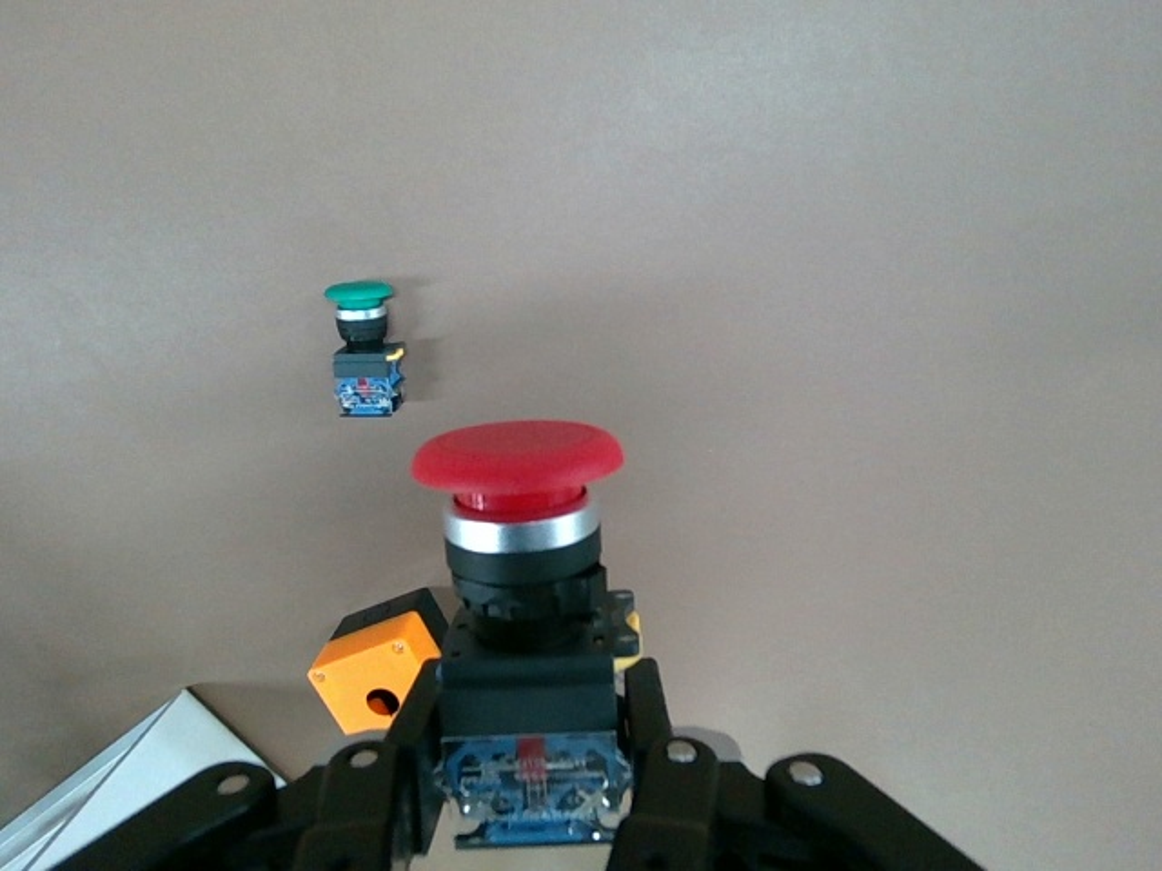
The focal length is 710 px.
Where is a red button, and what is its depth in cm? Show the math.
Pixel: (514, 470)
Endpoints: (413, 471), (612, 471)
Size in the image = 612 - 413 = 199 px
True size ≈ 3.9 cm
Depth = focal length · true size / size in the image = 710 · 3.9 / 199 = 13.9 cm
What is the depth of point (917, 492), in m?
0.46
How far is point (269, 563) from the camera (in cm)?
49.4
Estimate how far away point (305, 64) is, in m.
0.39
